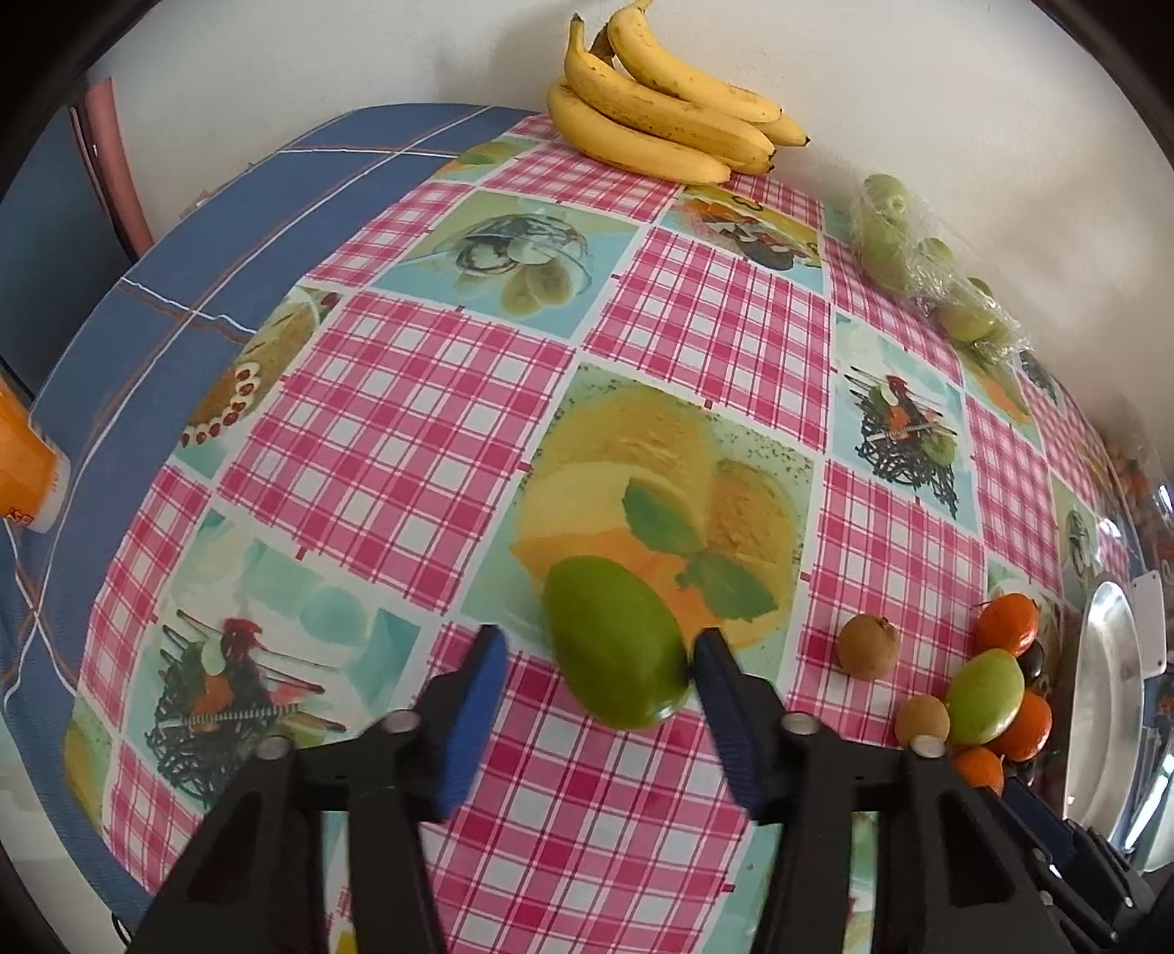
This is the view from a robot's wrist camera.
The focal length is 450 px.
1. How long does the green fruit seen at [617, 643] measure from end to end, in cm?
roughly 5.1 centimetres
2. What is the depth value of the green fruit seen at [617, 643], in cm?
roughly 11.6 centimetres
3. What gripper opening do I need for the green fruit seen at [617, 643], in cm?
roughly 3.6 centimetres
